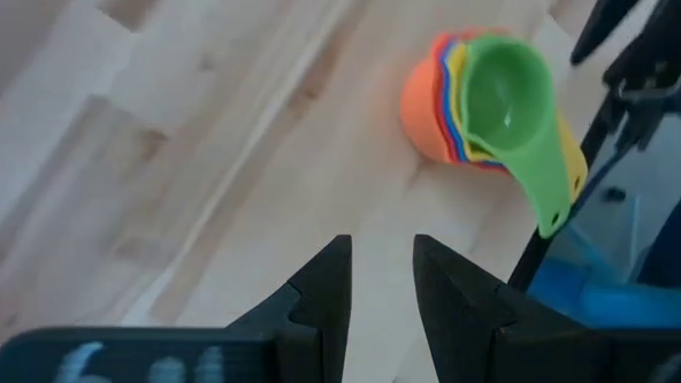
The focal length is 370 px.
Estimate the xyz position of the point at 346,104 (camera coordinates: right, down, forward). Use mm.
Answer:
(5, -59, 249)

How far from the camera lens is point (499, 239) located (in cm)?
29.7

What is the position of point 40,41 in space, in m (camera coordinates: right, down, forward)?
(-0.156, -0.078, 0.198)

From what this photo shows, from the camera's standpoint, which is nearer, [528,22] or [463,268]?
[463,268]

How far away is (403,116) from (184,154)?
0.467 feet

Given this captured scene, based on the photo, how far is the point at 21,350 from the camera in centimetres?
3.7

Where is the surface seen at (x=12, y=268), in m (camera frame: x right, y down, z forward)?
(-0.175, 0.041, 0.204)

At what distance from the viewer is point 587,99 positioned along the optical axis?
31.1cm

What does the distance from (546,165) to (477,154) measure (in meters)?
0.055

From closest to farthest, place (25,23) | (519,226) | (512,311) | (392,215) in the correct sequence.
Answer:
(512,311) → (25,23) → (392,215) → (519,226)

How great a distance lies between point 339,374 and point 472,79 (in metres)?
0.185

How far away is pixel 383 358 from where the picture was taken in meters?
0.275

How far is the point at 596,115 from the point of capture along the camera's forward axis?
31.6 cm

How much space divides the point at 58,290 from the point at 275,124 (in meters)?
0.153

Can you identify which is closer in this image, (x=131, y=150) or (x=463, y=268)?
(x=463, y=268)

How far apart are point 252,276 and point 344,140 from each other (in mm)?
107

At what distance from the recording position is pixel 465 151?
21.0cm

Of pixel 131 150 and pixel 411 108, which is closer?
pixel 131 150

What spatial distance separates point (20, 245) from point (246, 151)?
5.07 inches

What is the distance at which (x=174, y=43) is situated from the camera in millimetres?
216

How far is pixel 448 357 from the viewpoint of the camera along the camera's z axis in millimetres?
79

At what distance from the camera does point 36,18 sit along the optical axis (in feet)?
0.644

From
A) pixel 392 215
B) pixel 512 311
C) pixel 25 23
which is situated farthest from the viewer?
pixel 392 215
